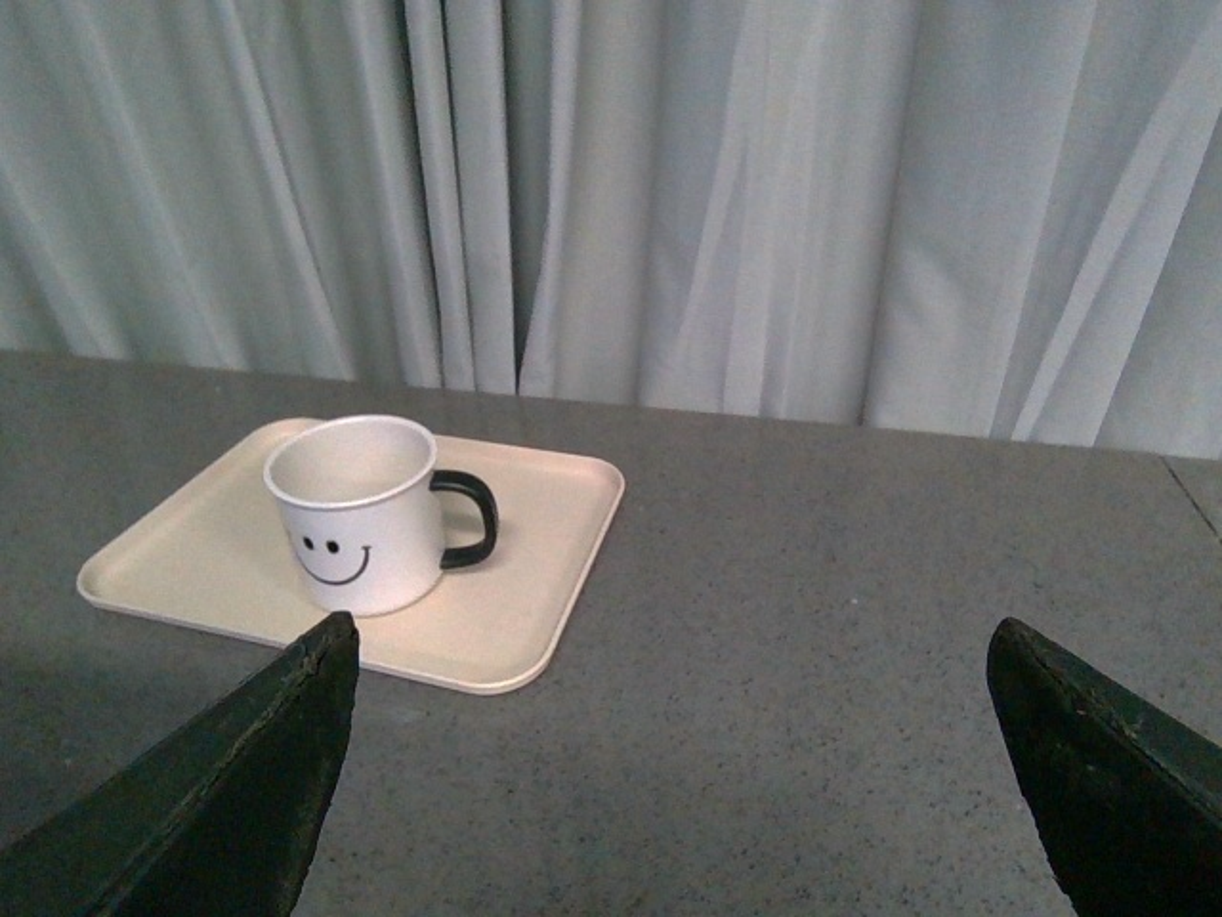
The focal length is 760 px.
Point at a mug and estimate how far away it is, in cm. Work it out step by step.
Location: (354, 482)
Edge pixels: (349, 416), (422, 595)
Span in pixels = √((422 - 349)² + (595 - 416)²) = 193 px
Physical span ≈ 11.7 cm
Distance from the camera = focal length · physical span / span in pixels = 760 · 11.7 / 193 = 46.1 cm
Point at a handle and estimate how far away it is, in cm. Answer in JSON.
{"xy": [455, 482], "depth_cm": 43.1}
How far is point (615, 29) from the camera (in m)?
0.521
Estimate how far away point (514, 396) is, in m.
0.702
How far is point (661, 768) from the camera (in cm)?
35.9
